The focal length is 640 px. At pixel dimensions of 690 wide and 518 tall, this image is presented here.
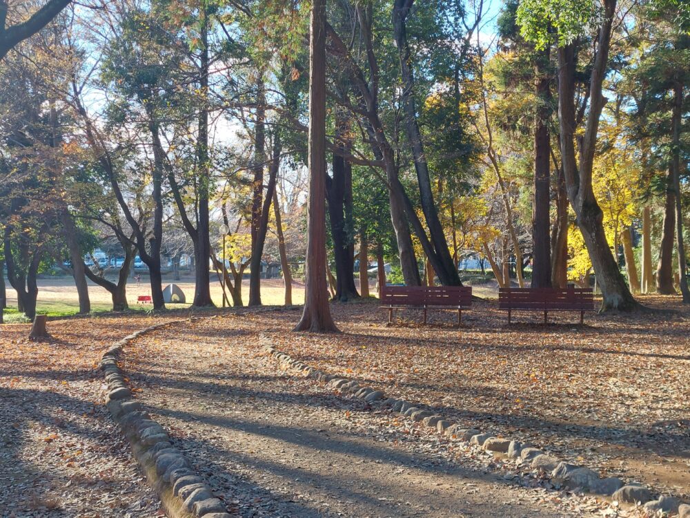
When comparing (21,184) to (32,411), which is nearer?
(32,411)

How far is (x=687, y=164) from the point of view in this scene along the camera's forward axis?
20531 millimetres

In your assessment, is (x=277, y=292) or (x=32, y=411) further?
(x=277, y=292)

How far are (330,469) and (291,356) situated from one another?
194 inches

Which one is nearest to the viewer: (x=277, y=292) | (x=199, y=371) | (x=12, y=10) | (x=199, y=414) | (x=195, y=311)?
(x=199, y=414)

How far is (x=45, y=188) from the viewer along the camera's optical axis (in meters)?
22.4

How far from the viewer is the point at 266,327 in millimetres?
14094

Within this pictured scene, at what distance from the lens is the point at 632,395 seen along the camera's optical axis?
22.1ft

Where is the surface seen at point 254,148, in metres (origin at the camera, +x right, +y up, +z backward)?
(-3.05, 3.70, -21.53)

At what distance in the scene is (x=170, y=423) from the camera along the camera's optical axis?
5.95 metres

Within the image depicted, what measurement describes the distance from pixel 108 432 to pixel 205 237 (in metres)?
18.3

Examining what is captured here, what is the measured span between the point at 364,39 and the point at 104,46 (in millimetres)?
8580

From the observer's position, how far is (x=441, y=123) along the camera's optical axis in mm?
18719

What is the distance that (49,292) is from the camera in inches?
2010

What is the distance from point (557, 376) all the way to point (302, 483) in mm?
4537

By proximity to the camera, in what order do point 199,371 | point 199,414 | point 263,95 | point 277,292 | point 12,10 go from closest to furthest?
point 199,414
point 199,371
point 12,10
point 263,95
point 277,292

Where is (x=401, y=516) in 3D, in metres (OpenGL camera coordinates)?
(0.34, -1.55, -3.84)

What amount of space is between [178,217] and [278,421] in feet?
81.5

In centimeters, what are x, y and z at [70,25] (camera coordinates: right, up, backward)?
(-850, 719, -1977)

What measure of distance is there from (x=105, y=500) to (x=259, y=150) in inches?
676

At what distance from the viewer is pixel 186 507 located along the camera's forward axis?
3.82 m

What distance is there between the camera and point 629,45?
1786 cm

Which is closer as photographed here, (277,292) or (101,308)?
(101,308)
